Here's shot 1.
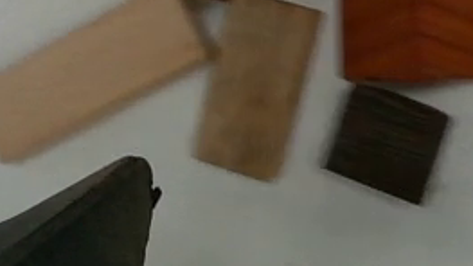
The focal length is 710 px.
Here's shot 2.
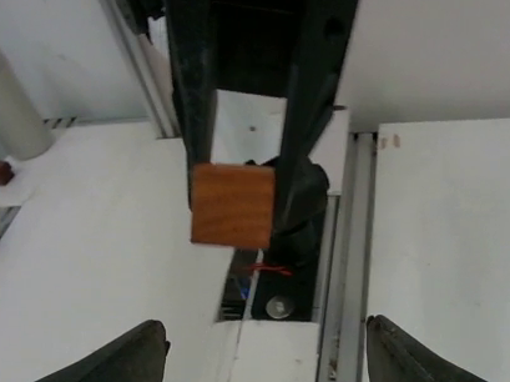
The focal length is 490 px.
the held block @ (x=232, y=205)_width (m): 0.031
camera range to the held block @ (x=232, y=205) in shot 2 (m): 0.188
